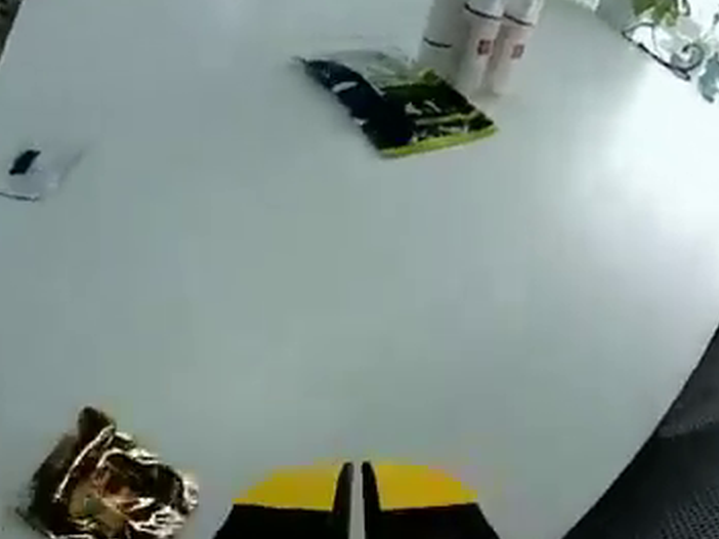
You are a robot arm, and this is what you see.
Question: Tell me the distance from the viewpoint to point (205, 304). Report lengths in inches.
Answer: about 7.7 inches

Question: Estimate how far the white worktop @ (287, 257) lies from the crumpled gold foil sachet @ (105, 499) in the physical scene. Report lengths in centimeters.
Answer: about 14.6 centimeters

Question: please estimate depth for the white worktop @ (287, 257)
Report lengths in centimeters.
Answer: about 22.1 centimeters

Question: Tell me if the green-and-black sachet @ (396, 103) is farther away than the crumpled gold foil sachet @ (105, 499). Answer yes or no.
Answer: yes

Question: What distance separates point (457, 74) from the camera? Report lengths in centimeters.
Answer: about 35.4 centimeters

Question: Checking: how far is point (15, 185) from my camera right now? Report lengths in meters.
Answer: about 0.215 meters

